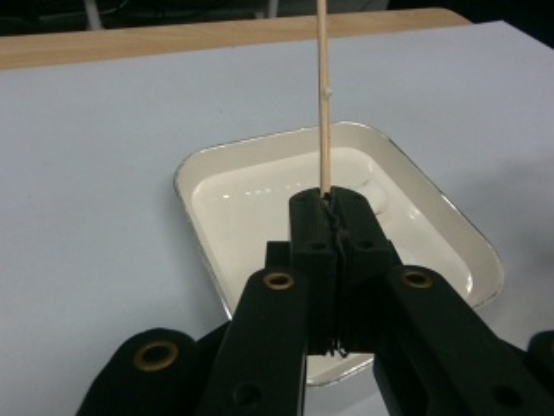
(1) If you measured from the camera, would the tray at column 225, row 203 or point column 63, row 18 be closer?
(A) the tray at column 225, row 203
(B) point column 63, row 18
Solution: (A) the tray at column 225, row 203
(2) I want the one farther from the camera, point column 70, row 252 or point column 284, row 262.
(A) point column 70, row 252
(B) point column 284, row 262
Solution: (A) point column 70, row 252
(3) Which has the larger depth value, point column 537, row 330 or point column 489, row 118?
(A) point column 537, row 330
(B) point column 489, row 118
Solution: (B) point column 489, row 118
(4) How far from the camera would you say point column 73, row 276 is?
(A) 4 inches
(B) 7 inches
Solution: (B) 7 inches
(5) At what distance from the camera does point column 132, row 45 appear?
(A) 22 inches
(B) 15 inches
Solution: (B) 15 inches
